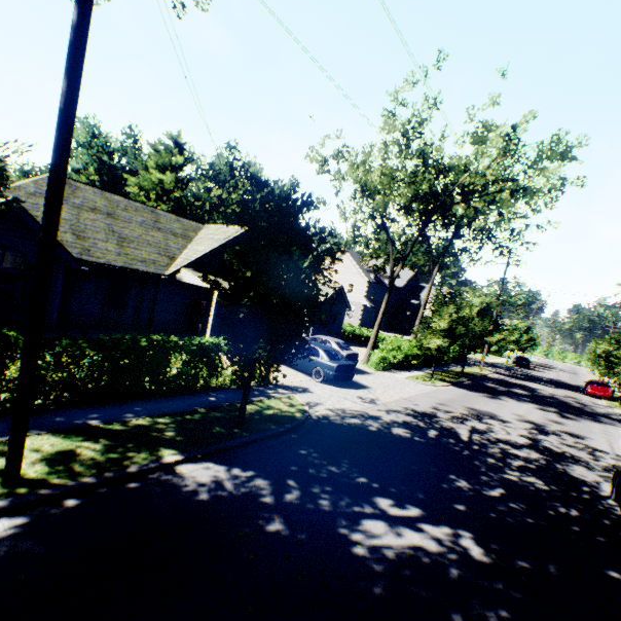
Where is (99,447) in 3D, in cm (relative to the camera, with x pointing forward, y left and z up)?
(661, 431, -280)

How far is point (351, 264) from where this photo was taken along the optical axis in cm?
4971

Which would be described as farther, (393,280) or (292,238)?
(393,280)

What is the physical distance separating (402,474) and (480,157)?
1680 centimetres

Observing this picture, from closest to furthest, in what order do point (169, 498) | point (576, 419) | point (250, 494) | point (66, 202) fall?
point (169, 498) < point (250, 494) < point (66, 202) < point (576, 419)

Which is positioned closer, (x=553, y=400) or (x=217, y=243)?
(x=217, y=243)

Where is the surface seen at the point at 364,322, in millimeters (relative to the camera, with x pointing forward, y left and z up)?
(49368, -8090, -1810)

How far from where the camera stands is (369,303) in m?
47.3

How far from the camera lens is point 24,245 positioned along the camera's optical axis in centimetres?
1373

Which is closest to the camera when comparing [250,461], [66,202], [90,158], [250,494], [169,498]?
[169,498]

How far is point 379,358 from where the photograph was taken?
23133 millimetres

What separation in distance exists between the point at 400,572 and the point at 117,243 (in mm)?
19829

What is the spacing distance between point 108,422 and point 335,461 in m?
5.62

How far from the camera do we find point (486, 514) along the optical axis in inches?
289

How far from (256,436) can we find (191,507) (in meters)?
3.01

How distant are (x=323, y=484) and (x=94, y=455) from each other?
469cm

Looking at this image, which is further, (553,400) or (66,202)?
(553,400)

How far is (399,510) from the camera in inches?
267

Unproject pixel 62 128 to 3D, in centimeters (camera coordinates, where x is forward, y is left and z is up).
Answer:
(484, 362, 266)

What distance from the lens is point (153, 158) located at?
53.6 metres

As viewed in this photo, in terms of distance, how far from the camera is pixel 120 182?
69.7m

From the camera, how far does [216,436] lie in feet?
26.6

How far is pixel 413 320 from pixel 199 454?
177ft
